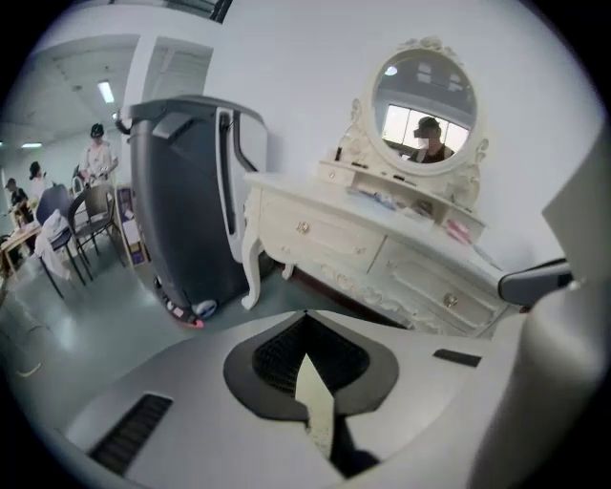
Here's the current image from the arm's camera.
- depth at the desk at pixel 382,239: 31 centimetres
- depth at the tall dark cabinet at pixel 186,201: 45 centimetres
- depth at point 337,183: 56 centimetres
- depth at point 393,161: 50 centimetres
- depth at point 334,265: 40 centimetres
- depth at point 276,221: 44 centimetres
